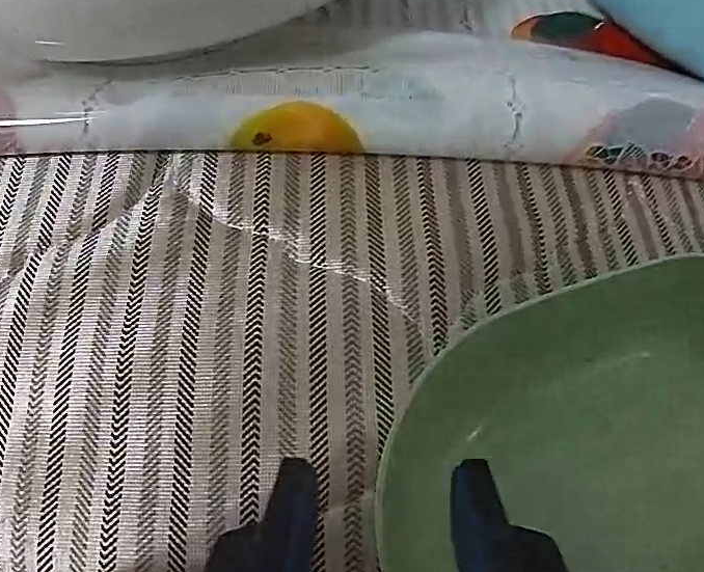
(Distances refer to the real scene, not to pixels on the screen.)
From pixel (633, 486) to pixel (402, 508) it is 6.5 cm.
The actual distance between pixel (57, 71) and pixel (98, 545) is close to 13.4 cm.
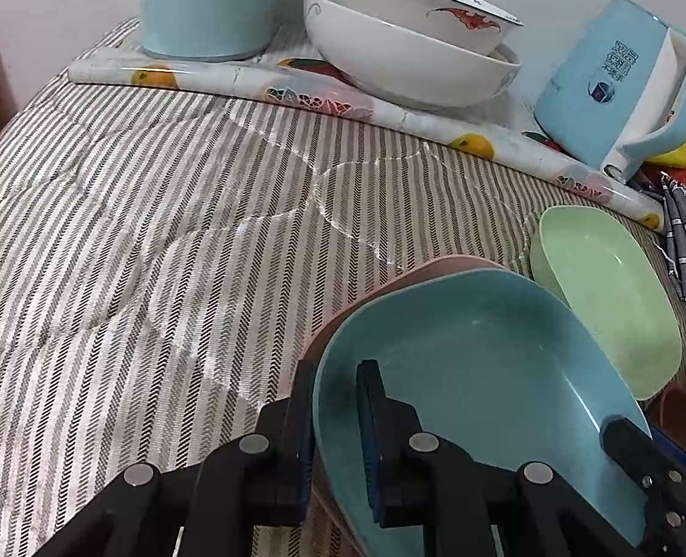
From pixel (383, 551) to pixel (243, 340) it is 10.2 cm.
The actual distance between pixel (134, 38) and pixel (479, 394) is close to 40.9 cm.
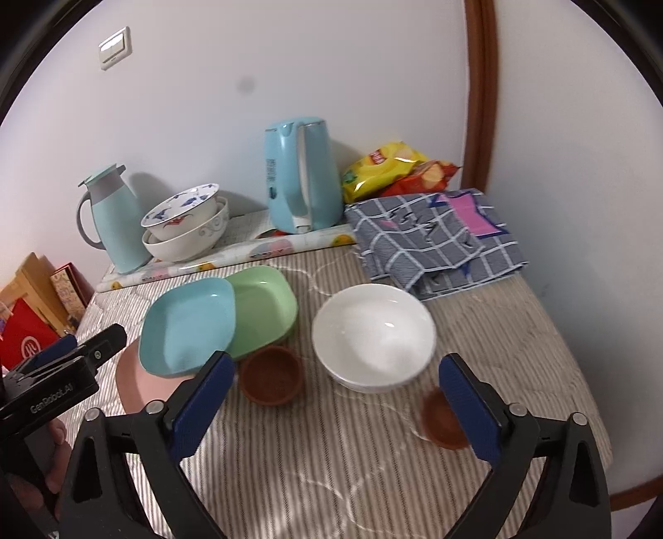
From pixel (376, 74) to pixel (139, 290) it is 65.7 cm.
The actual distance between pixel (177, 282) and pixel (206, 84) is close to 40.8 cm.
